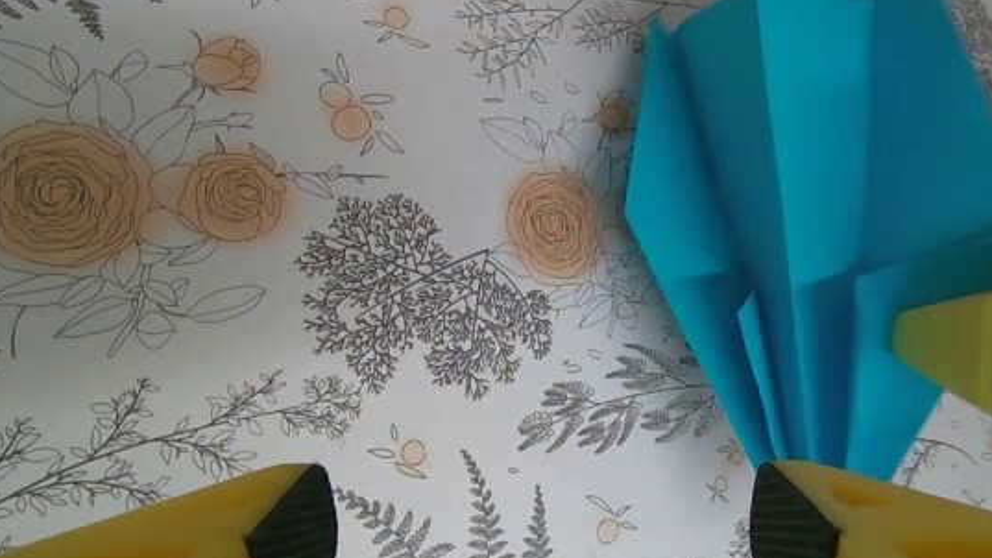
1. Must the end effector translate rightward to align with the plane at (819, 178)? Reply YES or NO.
YES
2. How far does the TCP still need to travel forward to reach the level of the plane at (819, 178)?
159 millimeters
